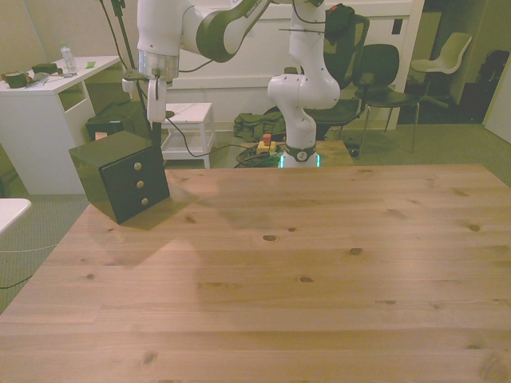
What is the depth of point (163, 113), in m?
0.635
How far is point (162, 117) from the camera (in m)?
0.639
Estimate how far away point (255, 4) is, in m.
0.682
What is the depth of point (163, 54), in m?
0.642
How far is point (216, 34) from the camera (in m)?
0.619
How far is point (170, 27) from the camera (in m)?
0.613
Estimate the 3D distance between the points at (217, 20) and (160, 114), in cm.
21.8
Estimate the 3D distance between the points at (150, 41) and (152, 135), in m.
0.208
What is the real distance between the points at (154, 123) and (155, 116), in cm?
9.3
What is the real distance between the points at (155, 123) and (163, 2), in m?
0.246
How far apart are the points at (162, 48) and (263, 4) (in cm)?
26.1
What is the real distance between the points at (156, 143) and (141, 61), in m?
0.191
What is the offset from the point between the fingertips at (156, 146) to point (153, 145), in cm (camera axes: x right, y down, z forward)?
-0.2, 0.0, -1.1
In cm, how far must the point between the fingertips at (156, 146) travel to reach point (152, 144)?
1.3
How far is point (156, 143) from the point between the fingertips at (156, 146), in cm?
1.6
